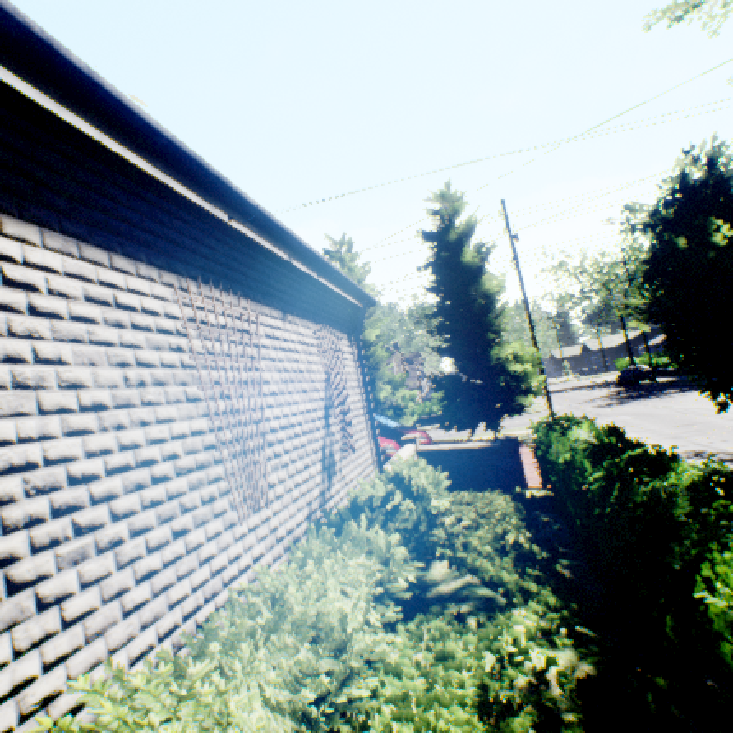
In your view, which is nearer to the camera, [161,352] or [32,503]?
[32,503]

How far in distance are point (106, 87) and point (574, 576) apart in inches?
306

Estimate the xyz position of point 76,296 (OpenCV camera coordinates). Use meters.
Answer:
(-1.53, -0.37, 2.61)

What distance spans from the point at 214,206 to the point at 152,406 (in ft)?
5.75

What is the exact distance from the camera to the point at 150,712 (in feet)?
6.66

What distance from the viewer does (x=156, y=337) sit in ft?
10.8

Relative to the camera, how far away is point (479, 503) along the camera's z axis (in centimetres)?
1081

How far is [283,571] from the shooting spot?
352 cm

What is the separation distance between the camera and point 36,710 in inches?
80.4

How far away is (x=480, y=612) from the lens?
17.0 feet

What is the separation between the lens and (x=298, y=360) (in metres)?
6.09

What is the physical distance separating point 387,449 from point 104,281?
13572mm

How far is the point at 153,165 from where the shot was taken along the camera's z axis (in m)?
3.15

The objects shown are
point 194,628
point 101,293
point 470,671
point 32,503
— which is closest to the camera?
point 32,503

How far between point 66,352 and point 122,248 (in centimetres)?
89

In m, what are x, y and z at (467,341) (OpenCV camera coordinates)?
(4.46, -1.24, 24.44)

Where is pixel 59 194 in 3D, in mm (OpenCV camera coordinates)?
(-1642, -920, 2608)

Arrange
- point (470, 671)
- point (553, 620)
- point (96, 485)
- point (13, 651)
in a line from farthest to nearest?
1. point (553, 620)
2. point (470, 671)
3. point (96, 485)
4. point (13, 651)

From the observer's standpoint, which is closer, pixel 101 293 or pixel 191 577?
pixel 101 293

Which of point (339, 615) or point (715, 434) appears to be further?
point (715, 434)

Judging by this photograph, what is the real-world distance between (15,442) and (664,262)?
11589mm

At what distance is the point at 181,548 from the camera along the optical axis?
10.4 ft

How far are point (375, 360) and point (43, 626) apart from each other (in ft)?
76.5
